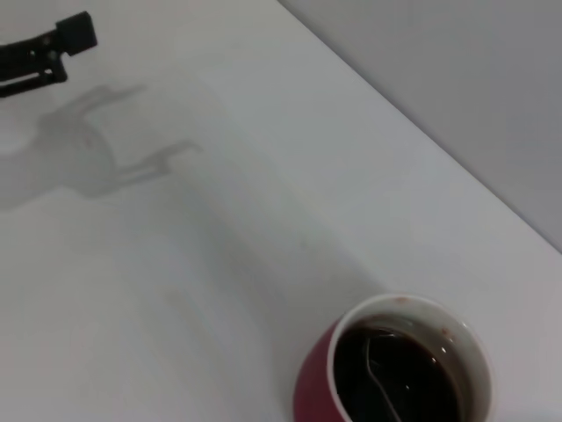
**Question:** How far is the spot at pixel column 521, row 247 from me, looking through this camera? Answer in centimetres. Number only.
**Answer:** 40

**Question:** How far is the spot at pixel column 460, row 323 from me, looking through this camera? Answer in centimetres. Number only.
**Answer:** 26

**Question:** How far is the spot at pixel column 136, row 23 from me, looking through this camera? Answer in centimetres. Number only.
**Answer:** 49

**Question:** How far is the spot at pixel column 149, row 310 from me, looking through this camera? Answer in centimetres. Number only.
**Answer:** 34

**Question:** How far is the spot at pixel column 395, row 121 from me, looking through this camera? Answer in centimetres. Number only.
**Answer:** 46

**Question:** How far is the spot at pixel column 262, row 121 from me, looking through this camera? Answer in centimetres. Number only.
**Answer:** 44

